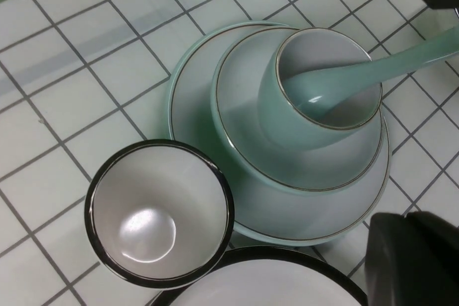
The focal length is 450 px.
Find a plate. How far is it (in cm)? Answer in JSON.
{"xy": [264, 275], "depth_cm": 29.5}
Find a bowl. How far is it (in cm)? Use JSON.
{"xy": [159, 200], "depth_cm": 28.1}
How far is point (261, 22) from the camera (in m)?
0.362
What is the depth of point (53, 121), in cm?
30.5
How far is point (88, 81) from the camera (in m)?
0.322
